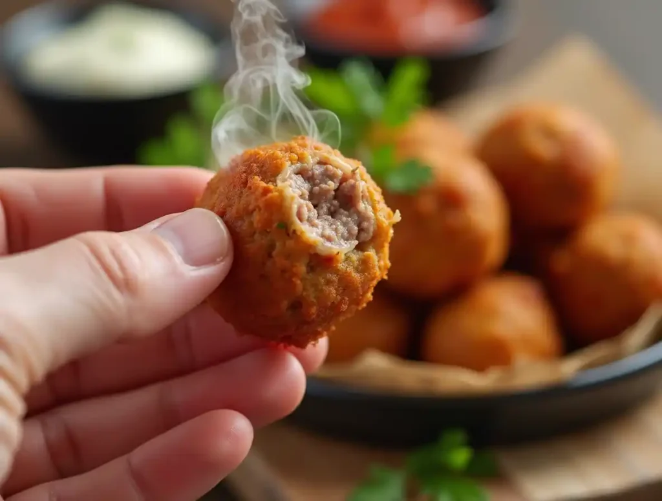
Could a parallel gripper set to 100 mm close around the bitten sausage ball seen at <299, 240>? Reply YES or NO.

YES

